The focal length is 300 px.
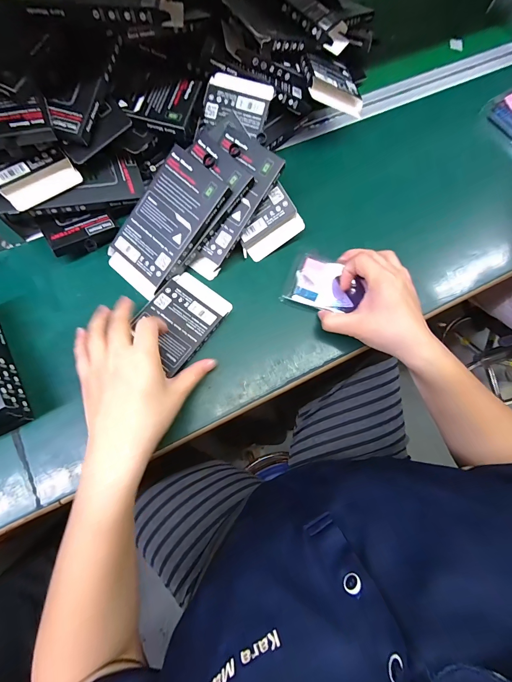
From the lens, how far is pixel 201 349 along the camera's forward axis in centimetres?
33.7

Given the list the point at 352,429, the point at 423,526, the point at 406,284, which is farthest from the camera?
the point at 352,429

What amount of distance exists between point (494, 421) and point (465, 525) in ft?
0.493

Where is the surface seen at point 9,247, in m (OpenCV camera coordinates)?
(-0.297, -0.112, 0.360)

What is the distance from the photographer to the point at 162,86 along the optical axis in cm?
35.6

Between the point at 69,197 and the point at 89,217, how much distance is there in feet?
0.088

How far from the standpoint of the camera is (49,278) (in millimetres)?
355

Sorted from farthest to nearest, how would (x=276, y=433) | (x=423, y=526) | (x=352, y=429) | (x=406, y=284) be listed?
(x=276, y=433) > (x=352, y=429) > (x=406, y=284) > (x=423, y=526)

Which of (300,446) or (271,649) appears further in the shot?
(300,446)

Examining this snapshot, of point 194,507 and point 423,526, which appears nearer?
point 423,526

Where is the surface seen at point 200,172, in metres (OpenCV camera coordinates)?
(-0.059, -0.179, 0.320)

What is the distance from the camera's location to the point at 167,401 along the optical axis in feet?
0.883

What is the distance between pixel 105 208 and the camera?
1.161 ft

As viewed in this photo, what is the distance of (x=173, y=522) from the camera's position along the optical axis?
471 mm

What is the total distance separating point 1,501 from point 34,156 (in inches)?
13.80

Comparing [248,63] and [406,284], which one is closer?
[406,284]

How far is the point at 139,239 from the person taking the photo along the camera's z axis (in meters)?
0.339

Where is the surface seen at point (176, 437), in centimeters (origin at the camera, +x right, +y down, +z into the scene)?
(-8.1, 10.0, 30.3)

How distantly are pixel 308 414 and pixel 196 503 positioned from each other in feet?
0.789

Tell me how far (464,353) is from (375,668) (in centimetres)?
108.1

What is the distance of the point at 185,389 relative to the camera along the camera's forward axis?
0.947 ft

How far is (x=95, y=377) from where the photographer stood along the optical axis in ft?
0.857

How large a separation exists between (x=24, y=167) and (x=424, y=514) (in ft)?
1.615
